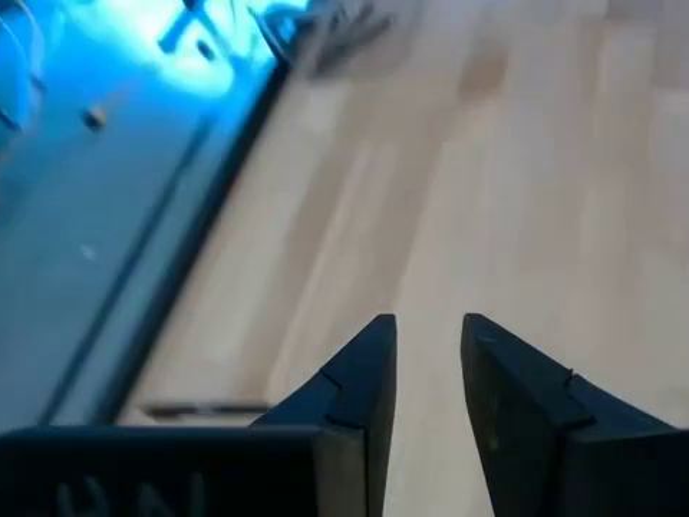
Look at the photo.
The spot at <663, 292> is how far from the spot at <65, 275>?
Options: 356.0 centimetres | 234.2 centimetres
234.2 centimetres
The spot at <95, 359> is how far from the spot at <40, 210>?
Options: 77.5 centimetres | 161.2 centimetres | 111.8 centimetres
111.8 centimetres
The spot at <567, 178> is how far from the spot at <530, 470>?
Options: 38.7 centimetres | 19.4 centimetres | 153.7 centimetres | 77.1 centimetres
38.7 centimetres
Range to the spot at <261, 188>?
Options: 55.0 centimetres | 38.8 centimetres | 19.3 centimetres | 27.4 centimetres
55.0 centimetres
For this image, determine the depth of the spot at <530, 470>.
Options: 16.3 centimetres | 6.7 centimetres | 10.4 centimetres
6.7 centimetres
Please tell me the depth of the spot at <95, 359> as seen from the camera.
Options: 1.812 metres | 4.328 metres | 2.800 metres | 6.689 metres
1.812 metres
